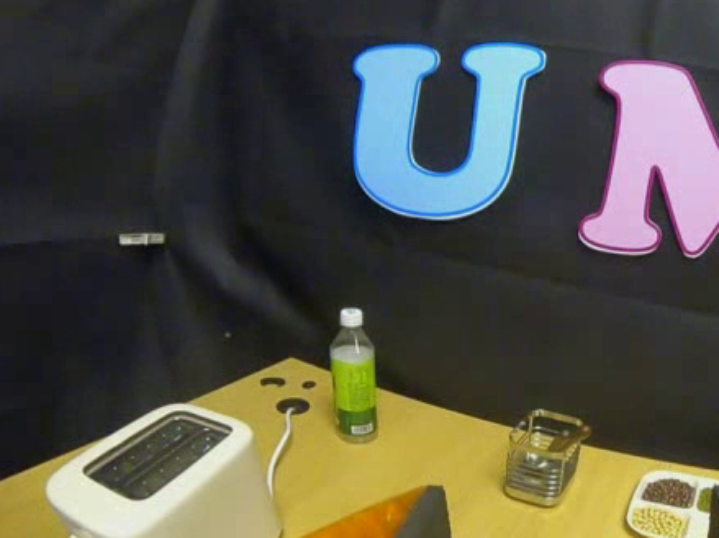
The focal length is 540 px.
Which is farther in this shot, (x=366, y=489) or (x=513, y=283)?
(x=513, y=283)

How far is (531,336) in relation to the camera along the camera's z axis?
2.534 feet

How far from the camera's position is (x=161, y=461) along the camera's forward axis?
1.440ft

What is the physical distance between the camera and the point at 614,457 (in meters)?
0.650

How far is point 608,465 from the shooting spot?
632 millimetres

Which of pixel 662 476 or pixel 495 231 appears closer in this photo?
pixel 662 476

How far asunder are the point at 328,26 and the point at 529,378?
791 millimetres

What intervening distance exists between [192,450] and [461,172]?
57.6cm

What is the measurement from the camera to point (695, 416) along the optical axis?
2.110ft

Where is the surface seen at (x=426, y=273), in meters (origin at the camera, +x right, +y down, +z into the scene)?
(0.107, 0.009, 0.858)

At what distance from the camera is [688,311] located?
2.059ft

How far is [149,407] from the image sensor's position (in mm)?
1125

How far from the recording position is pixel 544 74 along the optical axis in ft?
2.277

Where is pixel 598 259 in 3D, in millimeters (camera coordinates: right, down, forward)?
(330, -17, 692)

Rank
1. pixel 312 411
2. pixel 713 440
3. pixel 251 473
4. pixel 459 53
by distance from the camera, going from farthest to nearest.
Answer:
pixel 312 411 → pixel 459 53 → pixel 713 440 → pixel 251 473

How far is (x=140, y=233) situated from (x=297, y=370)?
48.8 cm

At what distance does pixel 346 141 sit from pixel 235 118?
0.312 metres
